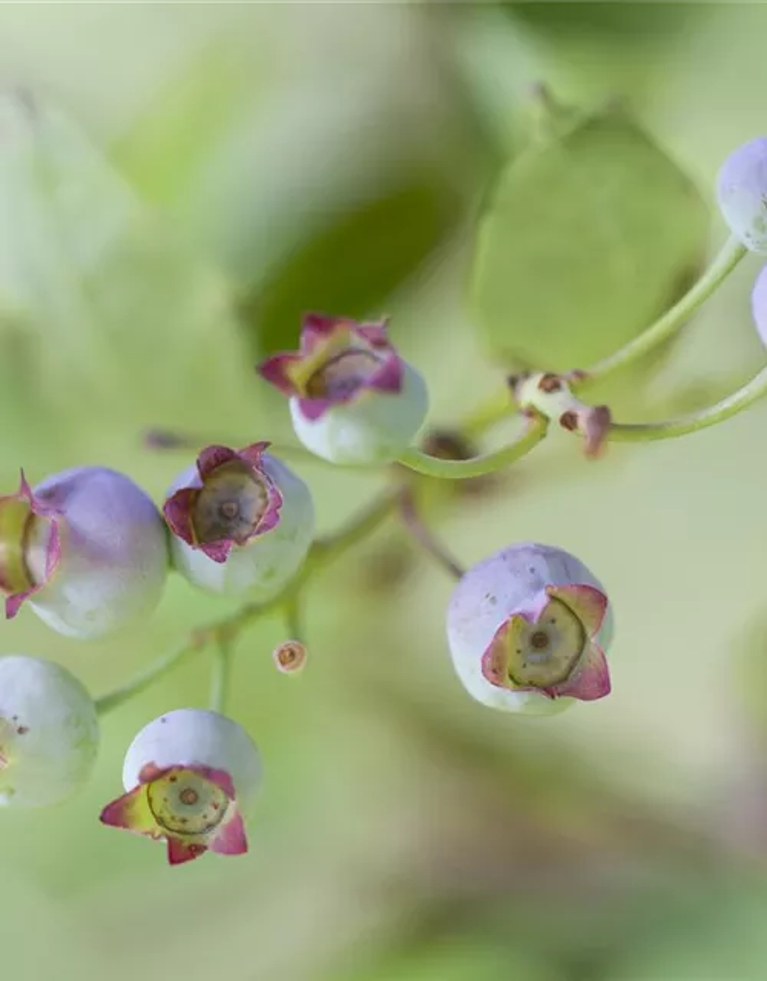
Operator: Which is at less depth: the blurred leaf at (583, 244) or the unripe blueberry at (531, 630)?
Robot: the unripe blueberry
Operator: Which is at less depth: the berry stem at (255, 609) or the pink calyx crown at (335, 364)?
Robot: the pink calyx crown
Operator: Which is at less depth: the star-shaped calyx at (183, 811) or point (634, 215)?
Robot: the star-shaped calyx at (183, 811)
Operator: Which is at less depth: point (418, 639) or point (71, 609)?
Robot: point (71, 609)
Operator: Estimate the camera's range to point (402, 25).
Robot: 21.0 centimetres
